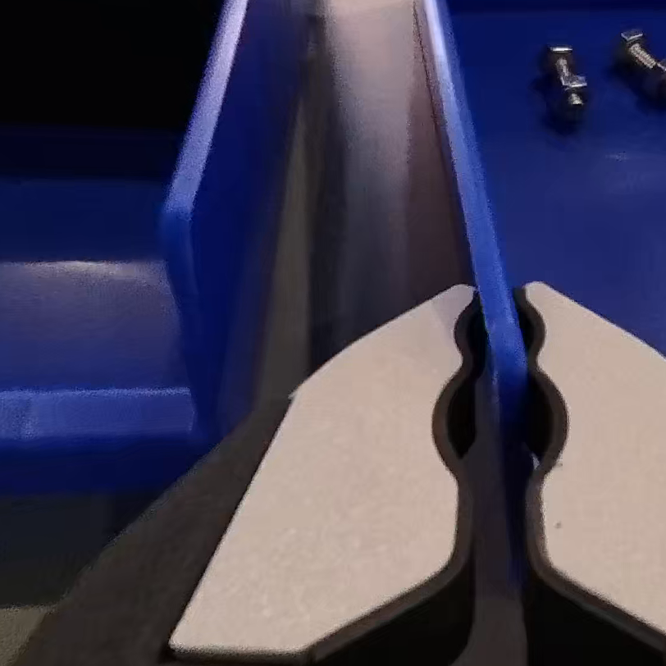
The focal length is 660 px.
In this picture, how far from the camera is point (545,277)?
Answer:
222 mm
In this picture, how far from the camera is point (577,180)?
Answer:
245 mm
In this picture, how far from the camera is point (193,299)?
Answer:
125 mm
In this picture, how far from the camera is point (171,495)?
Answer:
87 mm
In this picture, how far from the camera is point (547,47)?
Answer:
267 mm
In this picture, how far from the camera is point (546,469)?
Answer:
87 mm
